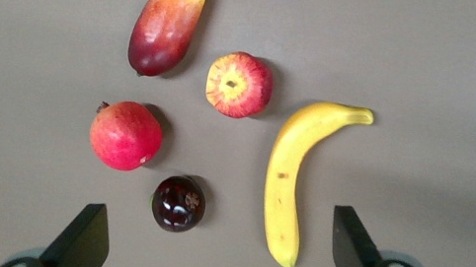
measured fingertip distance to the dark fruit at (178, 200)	26.7 cm
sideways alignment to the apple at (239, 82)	right by 0.5 cm
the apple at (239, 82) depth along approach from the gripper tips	22.4 cm
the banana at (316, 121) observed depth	39.1 cm
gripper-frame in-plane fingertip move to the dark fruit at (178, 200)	left by 6.2 cm, down by 9.0 cm
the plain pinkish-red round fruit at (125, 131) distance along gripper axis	24.9 cm
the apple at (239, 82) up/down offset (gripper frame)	up by 4.2 cm
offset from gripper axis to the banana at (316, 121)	right by 8.4 cm, up by 0.1 cm
